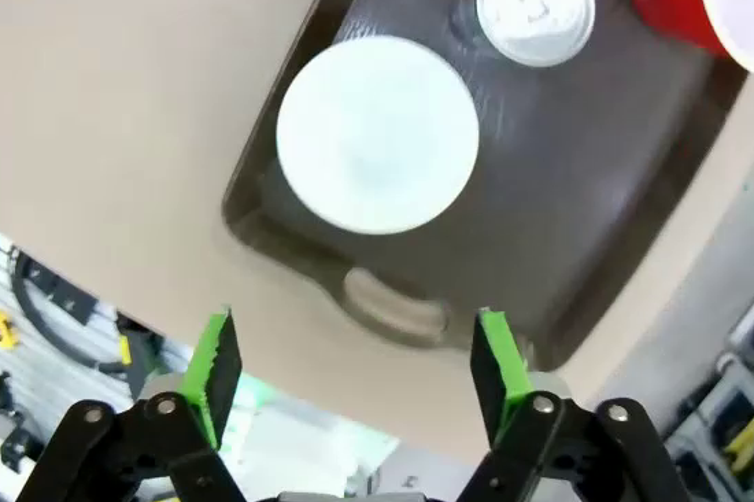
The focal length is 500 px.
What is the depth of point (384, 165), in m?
0.28
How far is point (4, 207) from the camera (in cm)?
38.4
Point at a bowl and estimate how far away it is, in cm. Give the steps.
Location: (376, 133)
Opposite edges: (276, 135), (479, 135)
Size in the image = 479 - 276 = 203 px
Actual size ≈ 11.5 cm
Depth = focal length · actual size / size in the image = 500 · 11.5 / 203 = 28.3 cm
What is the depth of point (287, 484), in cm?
49.8
